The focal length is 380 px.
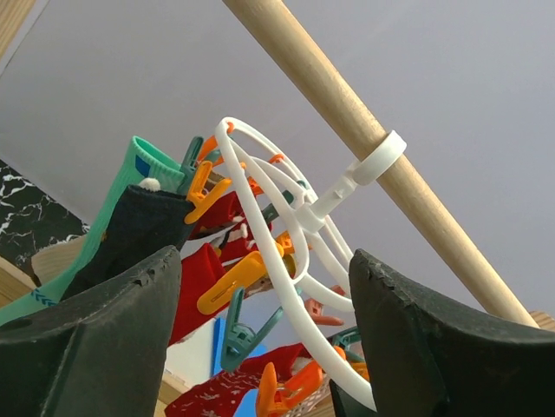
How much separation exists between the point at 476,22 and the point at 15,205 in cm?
83.4

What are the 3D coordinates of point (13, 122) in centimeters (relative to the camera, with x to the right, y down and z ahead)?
(-48.7, -15.7, 67.5)

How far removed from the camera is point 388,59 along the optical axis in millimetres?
612

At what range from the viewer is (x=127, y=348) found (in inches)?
3.65

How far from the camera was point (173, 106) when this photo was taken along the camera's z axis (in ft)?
2.156

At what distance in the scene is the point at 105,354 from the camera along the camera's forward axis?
3.18 inches

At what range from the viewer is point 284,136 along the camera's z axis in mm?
680

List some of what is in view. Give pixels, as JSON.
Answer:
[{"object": "teal sock", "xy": [105, 215]}]

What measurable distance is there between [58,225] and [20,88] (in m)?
0.254

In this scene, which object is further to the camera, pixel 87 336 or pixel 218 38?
pixel 218 38

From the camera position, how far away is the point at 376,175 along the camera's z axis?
0.268 m

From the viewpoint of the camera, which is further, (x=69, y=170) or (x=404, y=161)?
(x=69, y=170)

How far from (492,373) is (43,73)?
30.27 inches

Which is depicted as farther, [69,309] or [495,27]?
[495,27]

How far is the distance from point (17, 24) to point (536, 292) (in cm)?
100.4

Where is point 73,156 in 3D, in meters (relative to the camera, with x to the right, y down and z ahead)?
(-0.389, -0.098, 0.703)

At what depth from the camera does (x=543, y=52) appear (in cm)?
60.1

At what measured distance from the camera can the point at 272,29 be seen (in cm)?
23.9
